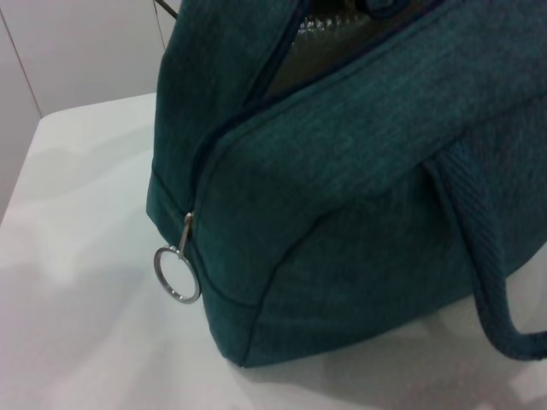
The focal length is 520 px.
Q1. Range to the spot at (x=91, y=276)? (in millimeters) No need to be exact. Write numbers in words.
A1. Three hundred eighty-seven millimetres

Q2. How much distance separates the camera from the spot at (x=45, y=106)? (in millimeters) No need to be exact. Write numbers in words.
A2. One thousand four hundred twenty-three millimetres

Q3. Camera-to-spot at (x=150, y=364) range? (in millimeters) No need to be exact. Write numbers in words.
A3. Three hundred five millimetres

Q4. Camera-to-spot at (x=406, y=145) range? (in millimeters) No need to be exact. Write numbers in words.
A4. One hundred seventy-nine millimetres

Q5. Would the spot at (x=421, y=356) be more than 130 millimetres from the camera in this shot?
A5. Yep

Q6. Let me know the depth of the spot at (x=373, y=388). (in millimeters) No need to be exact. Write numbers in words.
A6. Two hundred seventy-six millimetres

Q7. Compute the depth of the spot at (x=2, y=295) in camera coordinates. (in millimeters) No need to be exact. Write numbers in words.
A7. Three hundred seventy-four millimetres

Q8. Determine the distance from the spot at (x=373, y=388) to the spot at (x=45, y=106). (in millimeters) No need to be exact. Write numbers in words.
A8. One thousand three hundred eighty-six millimetres

